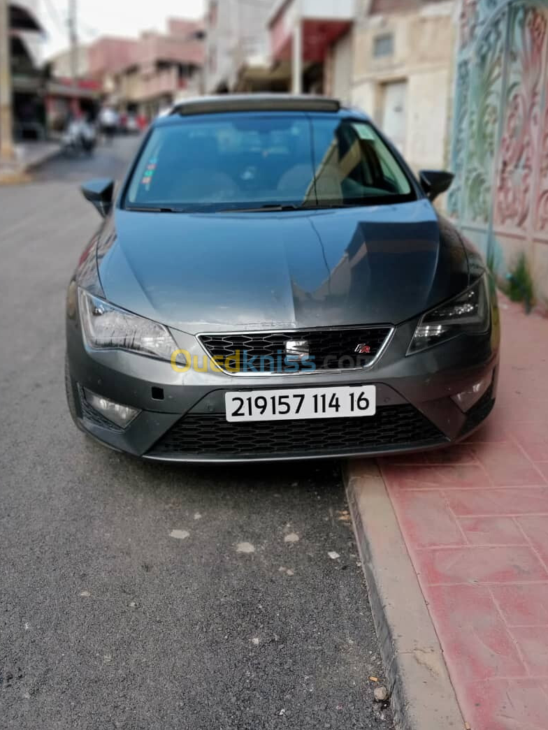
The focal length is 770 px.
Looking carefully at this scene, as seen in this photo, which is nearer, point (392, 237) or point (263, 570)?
point (263, 570)

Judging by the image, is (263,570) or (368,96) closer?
(263,570)

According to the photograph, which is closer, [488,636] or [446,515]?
[488,636]

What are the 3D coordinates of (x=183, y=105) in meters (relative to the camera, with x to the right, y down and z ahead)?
(-0.59, -1.69, 4.98)

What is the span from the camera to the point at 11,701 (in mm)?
2128

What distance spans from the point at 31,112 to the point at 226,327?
3757cm

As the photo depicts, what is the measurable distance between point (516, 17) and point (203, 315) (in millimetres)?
4671

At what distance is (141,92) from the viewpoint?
75876 mm

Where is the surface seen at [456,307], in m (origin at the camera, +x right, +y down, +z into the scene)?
(0.73, -0.23, 3.06)

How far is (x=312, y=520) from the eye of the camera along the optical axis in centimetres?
310

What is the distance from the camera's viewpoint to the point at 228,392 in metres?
2.84

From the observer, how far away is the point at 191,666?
7.46 feet

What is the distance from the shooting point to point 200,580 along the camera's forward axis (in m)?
2.71

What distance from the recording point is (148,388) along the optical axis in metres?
2.91

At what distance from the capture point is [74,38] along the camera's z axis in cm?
5661

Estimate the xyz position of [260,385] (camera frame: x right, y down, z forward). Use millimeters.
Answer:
(-50, 77, 2829)

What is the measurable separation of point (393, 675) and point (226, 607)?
635 mm

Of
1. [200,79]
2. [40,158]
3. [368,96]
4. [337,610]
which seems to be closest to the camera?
[337,610]

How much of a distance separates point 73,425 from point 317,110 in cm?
241

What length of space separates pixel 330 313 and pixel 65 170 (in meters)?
21.3

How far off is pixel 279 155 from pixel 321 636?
2.78 meters

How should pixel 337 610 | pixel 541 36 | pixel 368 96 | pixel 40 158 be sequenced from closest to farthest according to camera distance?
pixel 337 610 → pixel 541 36 → pixel 368 96 → pixel 40 158

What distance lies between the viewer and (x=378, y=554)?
268 cm
